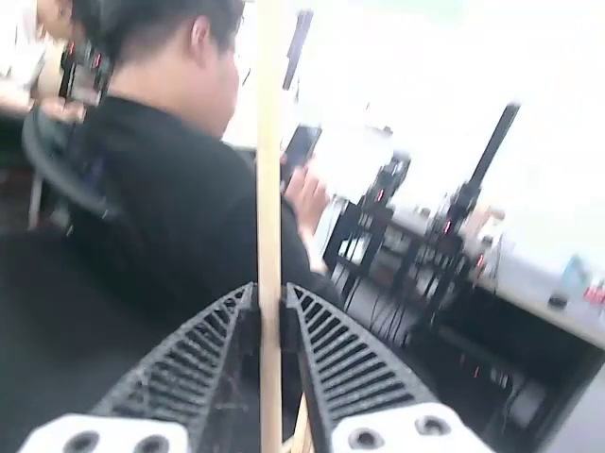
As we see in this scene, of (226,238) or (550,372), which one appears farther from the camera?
(550,372)

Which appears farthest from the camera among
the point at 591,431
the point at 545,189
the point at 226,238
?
the point at 545,189

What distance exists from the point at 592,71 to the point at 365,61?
1.047 meters

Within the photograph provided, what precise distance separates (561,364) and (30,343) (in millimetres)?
1502

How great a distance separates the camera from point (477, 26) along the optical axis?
6.739 feet

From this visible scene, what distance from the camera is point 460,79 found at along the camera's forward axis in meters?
2.060

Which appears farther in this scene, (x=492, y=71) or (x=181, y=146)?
(x=492, y=71)

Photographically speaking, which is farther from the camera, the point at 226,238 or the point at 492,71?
the point at 492,71

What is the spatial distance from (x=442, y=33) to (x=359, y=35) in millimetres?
446

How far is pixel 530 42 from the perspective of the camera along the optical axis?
1.913 metres

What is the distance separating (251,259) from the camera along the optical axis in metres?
0.427

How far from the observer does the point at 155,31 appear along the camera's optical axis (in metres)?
0.477

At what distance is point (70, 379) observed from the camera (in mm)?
378

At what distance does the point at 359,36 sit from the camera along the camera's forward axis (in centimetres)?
235.6

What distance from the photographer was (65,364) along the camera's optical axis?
385 mm

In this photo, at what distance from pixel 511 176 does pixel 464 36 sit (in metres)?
0.744

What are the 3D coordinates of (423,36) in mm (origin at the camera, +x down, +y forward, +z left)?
(-936, 2189, -644)

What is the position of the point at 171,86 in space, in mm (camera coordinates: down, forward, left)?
(-156, 500, 146)

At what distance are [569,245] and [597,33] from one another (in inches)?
35.15

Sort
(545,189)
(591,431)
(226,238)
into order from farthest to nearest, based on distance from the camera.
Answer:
(545,189), (591,431), (226,238)

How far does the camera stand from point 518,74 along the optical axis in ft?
6.295

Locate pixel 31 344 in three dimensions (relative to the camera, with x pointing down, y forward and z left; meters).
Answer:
(0.114, 0.393, 0.242)

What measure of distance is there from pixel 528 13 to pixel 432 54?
17.30 inches
